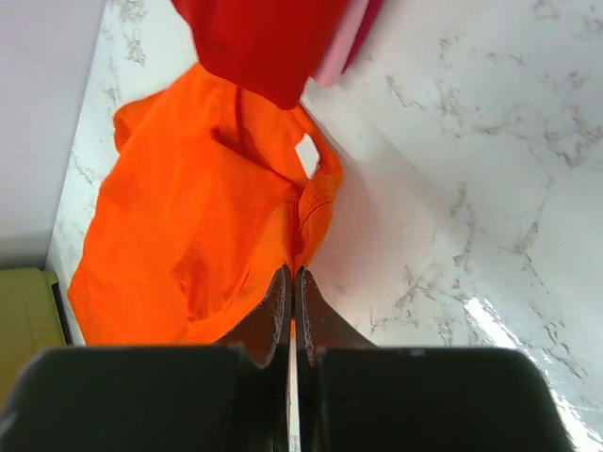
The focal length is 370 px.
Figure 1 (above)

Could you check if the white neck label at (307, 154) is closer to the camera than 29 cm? Yes
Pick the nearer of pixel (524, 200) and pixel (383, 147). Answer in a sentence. In the comparison between pixel (524, 200) and pixel (383, 147), the closer to the camera is pixel (524, 200).
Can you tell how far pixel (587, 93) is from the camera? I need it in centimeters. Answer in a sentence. From where the picture was taken, pixel (587, 93) is about 14.0 cm away.
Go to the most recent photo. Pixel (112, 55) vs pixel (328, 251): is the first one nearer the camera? No
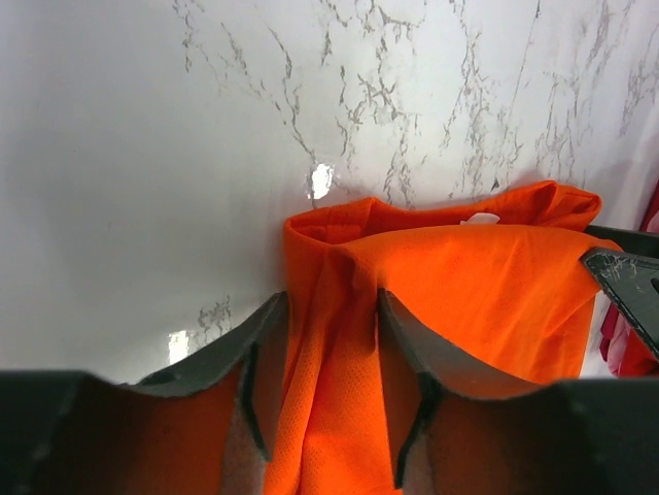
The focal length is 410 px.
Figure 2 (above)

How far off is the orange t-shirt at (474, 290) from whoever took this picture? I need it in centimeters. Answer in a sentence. The range from the camera to the orange t-shirt at (474, 290) is 19.8 cm.
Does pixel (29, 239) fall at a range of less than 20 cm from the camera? Yes
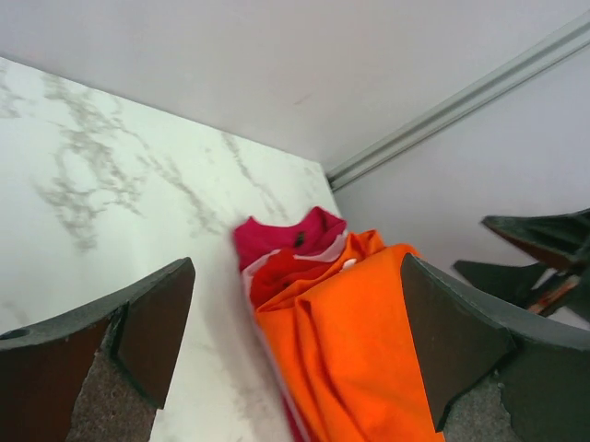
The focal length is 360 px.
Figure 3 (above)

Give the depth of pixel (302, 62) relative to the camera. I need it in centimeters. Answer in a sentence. From the viewpoint of this photo, pixel (302, 62) is 33.5 cm away.
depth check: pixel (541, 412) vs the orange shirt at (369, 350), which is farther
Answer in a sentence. Of pixel (541, 412) and the orange shirt at (369, 350), the more remote from the camera is the orange shirt at (369, 350).
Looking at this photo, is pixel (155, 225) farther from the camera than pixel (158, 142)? No
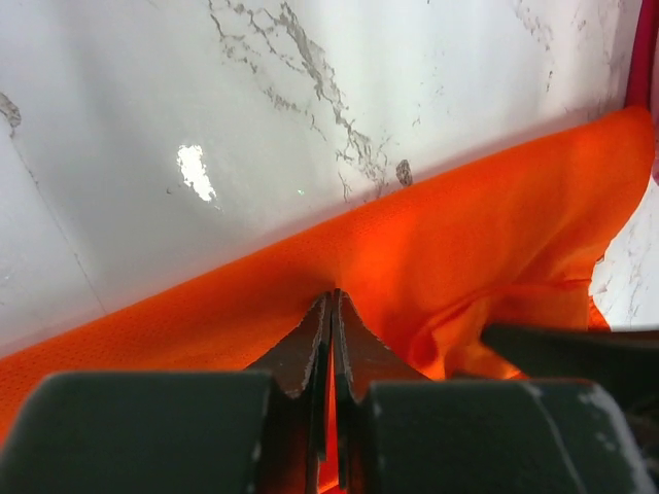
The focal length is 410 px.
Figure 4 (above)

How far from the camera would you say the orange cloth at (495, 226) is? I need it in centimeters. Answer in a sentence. From the viewpoint of this photo, the orange cloth at (495, 226) is 18.6 cm away.
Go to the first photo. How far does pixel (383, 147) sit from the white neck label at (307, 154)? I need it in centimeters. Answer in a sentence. The distance from the white neck label at (307, 154) to pixel (383, 147) is 5.0 cm.
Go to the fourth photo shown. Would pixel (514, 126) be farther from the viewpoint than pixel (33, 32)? Yes
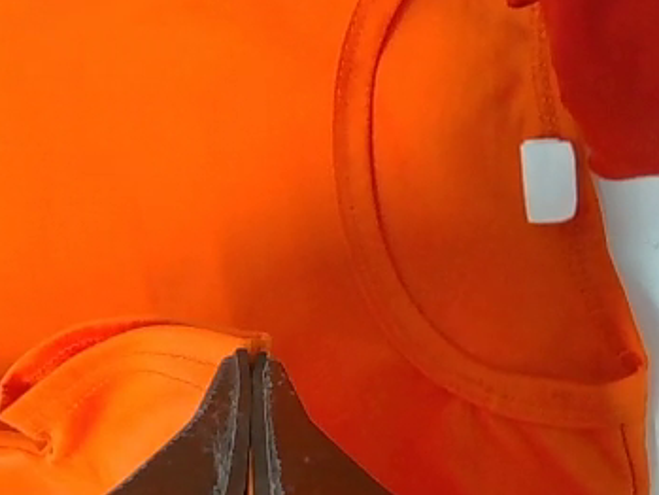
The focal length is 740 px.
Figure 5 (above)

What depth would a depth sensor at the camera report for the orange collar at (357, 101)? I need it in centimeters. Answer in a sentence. The camera sees the orange collar at (357, 101) at a depth of 27.3 cm.
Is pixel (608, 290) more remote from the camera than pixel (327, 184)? No
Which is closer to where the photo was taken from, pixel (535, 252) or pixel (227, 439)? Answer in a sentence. In the depth comparison of pixel (535, 252) and pixel (227, 439), the closer one is pixel (227, 439).
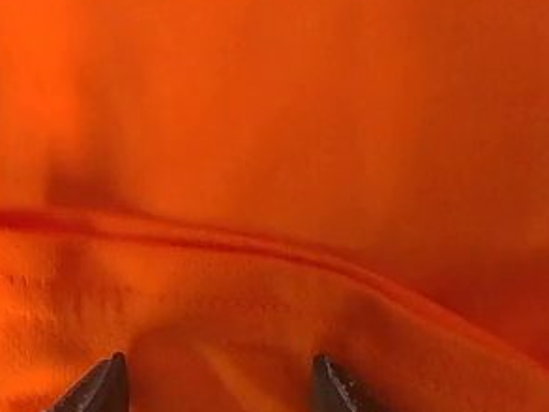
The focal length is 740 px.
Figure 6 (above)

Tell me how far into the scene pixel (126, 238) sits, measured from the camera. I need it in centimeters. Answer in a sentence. The camera's distance to pixel (126, 238) comes out to 15.1 cm.
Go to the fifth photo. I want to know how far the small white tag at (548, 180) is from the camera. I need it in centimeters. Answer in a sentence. The camera is separated from the small white tag at (548, 180) by 24.1 cm.
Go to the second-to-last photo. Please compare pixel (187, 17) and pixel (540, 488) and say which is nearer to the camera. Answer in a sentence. Between pixel (187, 17) and pixel (540, 488), the one closer to the camera is pixel (540, 488).
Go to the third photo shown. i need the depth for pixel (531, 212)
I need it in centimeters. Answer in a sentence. Looking through the camera, pixel (531, 212) is about 46.0 cm away.
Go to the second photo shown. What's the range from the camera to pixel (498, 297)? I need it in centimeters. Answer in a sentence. The distance from the camera to pixel (498, 297) is 21.4 cm.
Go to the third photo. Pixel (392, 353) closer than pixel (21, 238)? No
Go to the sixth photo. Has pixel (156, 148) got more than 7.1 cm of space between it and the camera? Yes
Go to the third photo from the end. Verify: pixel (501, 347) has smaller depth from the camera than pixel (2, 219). No
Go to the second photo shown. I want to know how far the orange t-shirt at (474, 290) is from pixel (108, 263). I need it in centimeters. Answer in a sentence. The segment joining the orange t-shirt at (474, 290) and pixel (108, 263) has a length of 15.8 cm.
